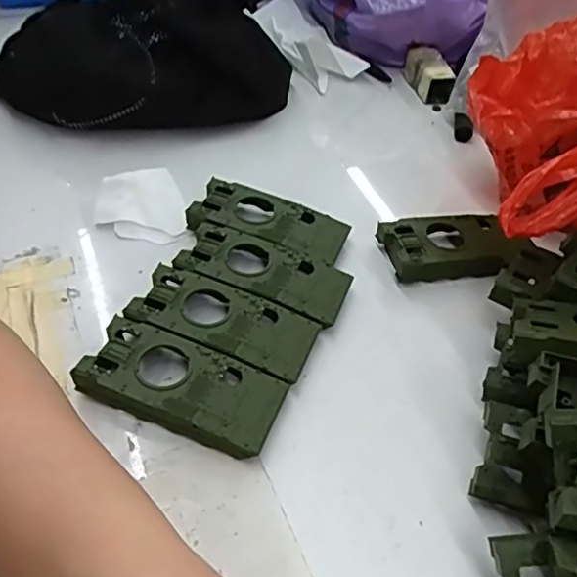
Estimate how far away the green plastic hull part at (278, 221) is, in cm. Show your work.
Edge pixels: (195, 201), (346, 239)
True size ~ 10.6 cm
Size in pixels = sqrt((346 - 195)**2 + (239 - 201)**2) = 156 px
Focal length ~ 600 px
Depth = focal length * true size / size in pixels = 600 * 10.6 / 156 = 40.8 cm
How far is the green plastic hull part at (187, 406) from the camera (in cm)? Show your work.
Edge pixels: (82, 357), (267, 434)
True size ~ 10.6 cm
Size in pixels = sqrt((267 - 82)**2 + (434 - 357)**2) = 200 px
Depth = focal length * true size / size in pixels = 600 * 10.6 / 200 = 31.8 cm
